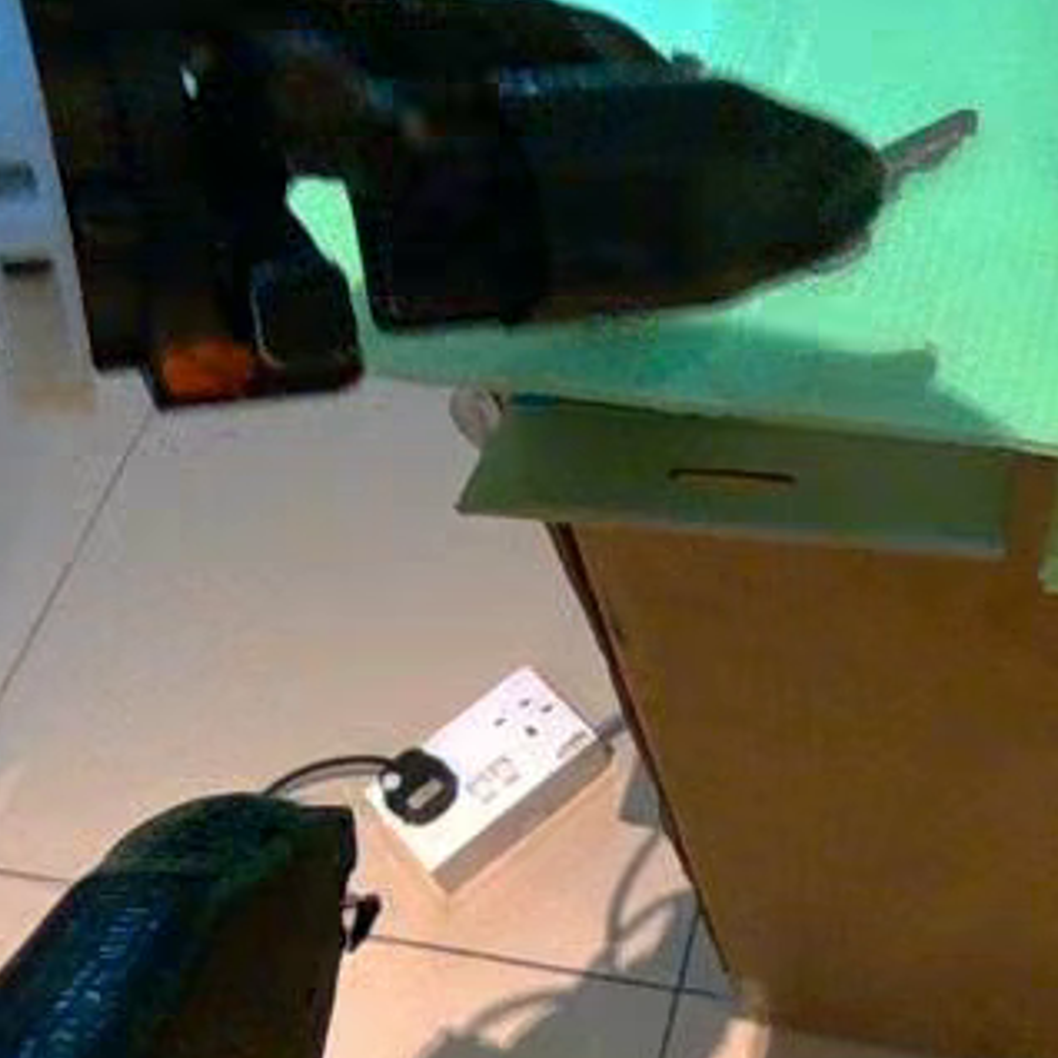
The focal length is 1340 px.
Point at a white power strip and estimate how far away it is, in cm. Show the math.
Location: (494, 756)
Endpoints: (401, 848), (571, 709)
Apparent span = √((571 - 401)² + (848 - 709)²) = 220 px
Real span ≈ 13.4 cm
Distance from the camera = focal length · real span / apparent span = 1340 · 13.4 / 220 = 81.6 cm
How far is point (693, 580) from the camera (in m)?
0.39
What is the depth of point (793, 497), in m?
0.27
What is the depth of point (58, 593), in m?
0.98
